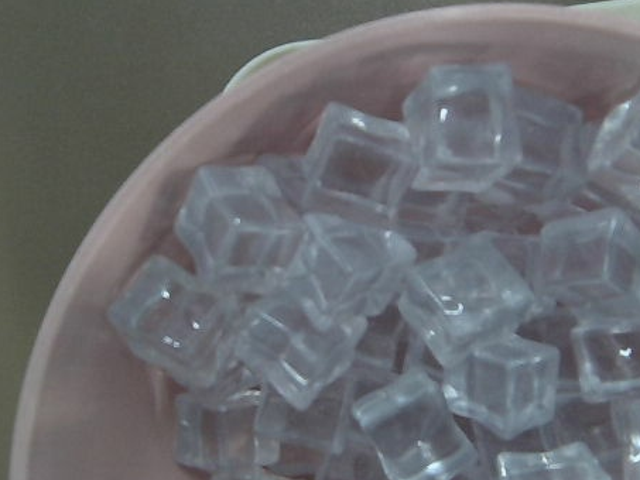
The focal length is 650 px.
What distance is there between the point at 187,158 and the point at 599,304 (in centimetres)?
10.6

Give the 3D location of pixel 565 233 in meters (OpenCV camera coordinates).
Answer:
(0.061, -0.002, 0.160)

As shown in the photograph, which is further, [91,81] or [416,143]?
[91,81]

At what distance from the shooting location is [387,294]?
6.33 inches

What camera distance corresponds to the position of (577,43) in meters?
0.139

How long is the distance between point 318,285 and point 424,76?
0.054 metres

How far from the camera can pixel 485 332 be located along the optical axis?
6.40 inches

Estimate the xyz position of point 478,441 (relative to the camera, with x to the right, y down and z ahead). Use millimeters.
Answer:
(41, 52, 166)

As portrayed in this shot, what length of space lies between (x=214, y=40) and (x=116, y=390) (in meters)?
0.138

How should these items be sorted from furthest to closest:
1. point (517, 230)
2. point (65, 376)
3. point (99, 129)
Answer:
1. point (99, 129)
2. point (517, 230)
3. point (65, 376)

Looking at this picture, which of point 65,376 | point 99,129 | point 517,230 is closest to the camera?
point 65,376

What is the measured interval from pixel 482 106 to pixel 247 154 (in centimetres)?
5.5

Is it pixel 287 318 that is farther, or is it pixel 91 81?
pixel 91 81

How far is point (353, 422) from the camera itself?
0.173m

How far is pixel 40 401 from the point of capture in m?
0.136

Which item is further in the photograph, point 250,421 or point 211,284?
point 250,421

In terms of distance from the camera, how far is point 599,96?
0.151 m

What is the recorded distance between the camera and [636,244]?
6.20 inches

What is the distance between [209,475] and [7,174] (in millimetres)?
136

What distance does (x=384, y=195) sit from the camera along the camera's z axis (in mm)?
157

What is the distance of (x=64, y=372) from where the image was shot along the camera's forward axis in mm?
141

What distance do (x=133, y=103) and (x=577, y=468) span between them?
0.190 m

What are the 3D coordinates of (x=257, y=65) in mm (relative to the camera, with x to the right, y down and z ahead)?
(-22, -61, 228)
